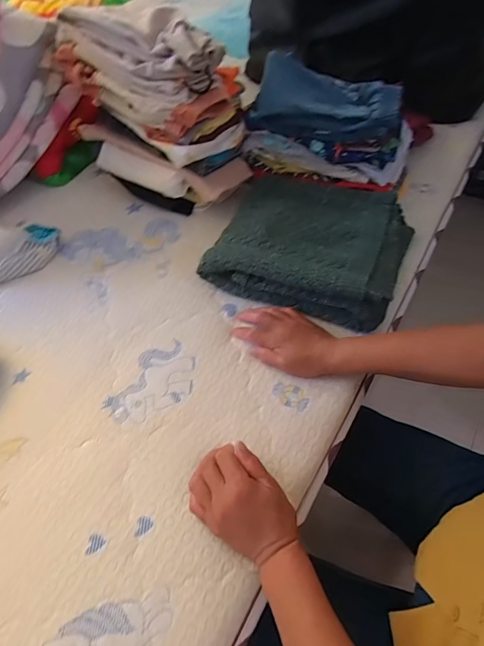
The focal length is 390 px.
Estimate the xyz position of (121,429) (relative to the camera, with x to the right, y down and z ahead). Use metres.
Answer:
(-0.158, 0.139, 0.508)

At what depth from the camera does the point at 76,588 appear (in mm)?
406

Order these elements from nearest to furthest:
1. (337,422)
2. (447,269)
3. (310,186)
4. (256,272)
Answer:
1. (337,422)
2. (256,272)
3. (310,186)
4. (447,269)

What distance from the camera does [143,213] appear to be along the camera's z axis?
78.0 cm

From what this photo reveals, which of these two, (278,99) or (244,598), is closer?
(244,598)

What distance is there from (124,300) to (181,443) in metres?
0.270

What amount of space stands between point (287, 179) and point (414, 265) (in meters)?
0.289

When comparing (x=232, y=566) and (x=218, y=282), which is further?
(x=218, y=282)

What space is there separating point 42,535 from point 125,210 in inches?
23.05

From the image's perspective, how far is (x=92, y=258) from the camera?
69.8 cm

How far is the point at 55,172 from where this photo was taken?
0.849 m

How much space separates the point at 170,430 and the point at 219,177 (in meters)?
0.472

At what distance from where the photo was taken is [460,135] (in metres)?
0.884

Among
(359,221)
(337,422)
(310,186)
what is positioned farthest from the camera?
(310,186)

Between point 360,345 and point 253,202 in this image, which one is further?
point 253,202

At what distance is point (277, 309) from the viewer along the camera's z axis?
1.927 ft

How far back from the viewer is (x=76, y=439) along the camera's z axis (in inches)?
19.89

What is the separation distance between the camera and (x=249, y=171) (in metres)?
0.758

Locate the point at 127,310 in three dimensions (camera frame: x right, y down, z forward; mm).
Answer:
(-186, -20, 632)

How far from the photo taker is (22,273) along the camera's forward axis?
67.8cm

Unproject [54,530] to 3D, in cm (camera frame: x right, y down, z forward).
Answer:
(-21.0, 23.3, 43.8)

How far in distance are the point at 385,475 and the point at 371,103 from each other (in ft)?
1.998

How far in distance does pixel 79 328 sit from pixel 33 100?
0.500 meters
